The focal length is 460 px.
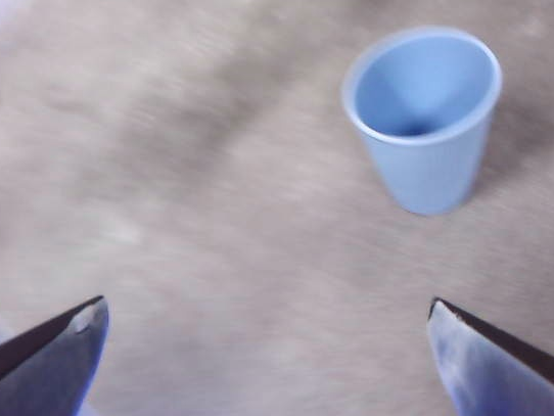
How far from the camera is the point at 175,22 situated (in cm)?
57.2

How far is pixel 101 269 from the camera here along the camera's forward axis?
0.413 m

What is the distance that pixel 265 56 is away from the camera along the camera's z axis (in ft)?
1.590

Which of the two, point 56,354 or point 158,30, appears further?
point 158,30

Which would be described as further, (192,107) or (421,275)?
(192,107)

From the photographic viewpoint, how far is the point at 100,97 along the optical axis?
547mm

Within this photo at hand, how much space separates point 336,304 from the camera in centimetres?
32.6

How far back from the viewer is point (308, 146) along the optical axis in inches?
16.01

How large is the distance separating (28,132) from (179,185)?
256 millimetres

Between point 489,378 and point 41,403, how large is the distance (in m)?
0.082

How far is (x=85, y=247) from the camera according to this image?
43.3 cm

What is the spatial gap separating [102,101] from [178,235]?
234mm

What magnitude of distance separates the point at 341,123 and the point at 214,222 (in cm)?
14.2

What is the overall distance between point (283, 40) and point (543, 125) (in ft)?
0.865

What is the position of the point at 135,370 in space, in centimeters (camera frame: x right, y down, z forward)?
(-10.9, 12.5, 35.0)

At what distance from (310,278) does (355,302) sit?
0.039 meters

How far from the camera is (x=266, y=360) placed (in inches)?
12.65

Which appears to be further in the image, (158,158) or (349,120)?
(158,158)

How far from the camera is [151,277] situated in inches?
15.36

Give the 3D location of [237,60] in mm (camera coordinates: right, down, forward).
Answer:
(-42, -157, 495)

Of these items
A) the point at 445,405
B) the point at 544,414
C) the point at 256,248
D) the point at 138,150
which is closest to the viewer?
the point at 544,414

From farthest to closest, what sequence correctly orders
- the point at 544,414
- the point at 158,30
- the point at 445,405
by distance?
1. the point at 158,30
2. the point at 445,405
3. the point at 544,414

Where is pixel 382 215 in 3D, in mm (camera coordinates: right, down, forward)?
(80, 5, 350)
